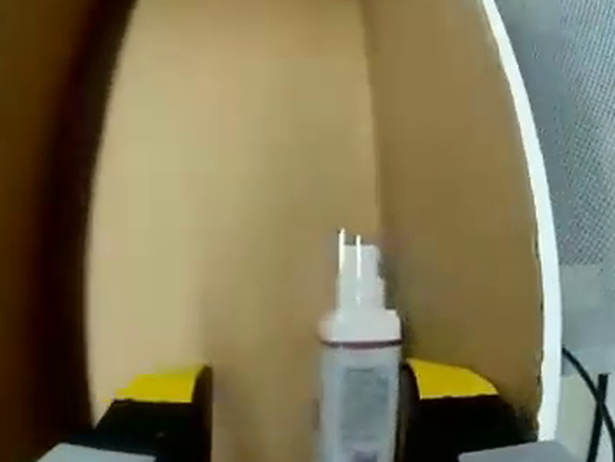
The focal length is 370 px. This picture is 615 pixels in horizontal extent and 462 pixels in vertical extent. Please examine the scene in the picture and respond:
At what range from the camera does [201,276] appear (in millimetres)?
140

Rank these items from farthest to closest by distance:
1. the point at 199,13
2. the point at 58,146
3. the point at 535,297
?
the point at 199,13
the point at 58,146
the point at 535,297

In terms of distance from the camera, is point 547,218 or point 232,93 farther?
point 232,93

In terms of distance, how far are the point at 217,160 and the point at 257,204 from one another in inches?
0.98

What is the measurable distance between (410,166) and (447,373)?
7.7 centimetres

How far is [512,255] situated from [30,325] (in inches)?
6.58

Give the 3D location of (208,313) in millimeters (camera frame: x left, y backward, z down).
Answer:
(38, -138, 32)

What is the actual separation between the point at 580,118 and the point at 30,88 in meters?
0.320

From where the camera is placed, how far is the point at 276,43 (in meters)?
0.165

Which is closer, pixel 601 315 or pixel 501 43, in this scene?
pixel 501 43

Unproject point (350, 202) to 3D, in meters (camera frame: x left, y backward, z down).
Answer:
(-0.019, -0.159, -0.012)

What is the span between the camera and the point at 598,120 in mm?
193

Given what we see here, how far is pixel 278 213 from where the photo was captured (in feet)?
0.496

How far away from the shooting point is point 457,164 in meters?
0.106

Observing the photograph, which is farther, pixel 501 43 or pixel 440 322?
pixel 440 322

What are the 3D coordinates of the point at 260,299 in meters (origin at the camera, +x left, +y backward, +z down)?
(0.018, -0.143, 0.027)

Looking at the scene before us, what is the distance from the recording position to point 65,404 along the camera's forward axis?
0.116 m

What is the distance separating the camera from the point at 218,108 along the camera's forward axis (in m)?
0.152

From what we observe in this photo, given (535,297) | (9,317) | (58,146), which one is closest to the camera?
(535,297)

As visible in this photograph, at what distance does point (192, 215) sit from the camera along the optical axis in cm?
14.2

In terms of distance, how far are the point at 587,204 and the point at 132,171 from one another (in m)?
0.264

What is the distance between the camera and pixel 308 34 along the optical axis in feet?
0.558

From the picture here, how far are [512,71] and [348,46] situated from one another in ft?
0.369
